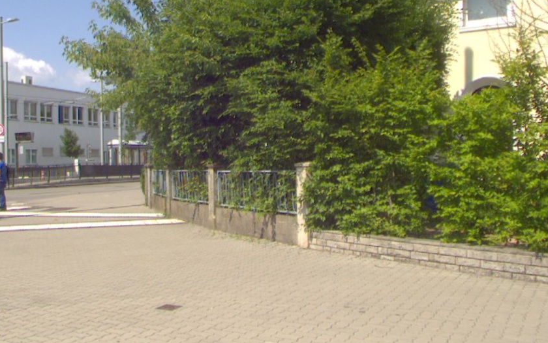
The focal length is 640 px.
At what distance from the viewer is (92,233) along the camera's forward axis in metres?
12.2

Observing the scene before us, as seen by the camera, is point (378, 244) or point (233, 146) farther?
point (233, 146)

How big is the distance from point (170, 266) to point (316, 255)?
6.96ft

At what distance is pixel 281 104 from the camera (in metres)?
9.88

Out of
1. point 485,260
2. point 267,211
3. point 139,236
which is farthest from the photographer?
point 139,236

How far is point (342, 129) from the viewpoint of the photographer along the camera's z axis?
9215mm

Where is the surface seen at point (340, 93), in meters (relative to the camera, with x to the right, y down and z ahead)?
(0.87, -1.01, 8.77)

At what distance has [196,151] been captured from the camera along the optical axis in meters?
13.1

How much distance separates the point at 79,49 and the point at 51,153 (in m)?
60.7

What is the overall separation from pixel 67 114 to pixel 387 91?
72771mm

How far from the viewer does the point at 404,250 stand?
828 cm

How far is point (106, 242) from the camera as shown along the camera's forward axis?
432 inches

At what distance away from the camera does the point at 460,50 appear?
17707 mm

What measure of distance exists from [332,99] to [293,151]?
128 cm

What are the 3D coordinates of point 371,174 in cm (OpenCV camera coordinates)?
(132, 3, 914)

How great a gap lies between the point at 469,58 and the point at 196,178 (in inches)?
331

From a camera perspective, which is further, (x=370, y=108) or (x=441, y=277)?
(x=370, y=108)

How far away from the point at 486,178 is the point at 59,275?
17.0 feet

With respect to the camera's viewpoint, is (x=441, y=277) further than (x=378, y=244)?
No

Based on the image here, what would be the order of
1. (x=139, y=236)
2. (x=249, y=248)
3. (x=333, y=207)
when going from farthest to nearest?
(x=139, y=236)
(x=249, y=248)
(x=333, y=207)

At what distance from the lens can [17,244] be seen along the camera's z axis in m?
10.7

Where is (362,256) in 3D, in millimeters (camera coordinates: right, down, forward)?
(1159, 1092, 8851)

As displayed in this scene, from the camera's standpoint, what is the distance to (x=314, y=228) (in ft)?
31.8
